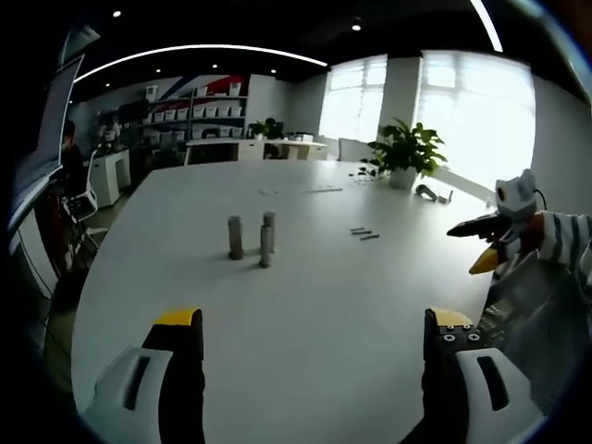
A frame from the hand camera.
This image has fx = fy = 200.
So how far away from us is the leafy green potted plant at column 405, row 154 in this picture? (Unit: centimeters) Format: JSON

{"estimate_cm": 80.8}

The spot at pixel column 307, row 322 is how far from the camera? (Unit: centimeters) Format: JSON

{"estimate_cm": 20.4}

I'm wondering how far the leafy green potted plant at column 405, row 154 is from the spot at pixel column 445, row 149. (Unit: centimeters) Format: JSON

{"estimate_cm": 184.4}

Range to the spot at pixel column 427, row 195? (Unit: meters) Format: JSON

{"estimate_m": 0.841}

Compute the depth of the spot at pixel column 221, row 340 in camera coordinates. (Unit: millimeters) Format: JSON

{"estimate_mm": 162}

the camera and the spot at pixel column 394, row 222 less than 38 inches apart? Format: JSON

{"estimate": true}

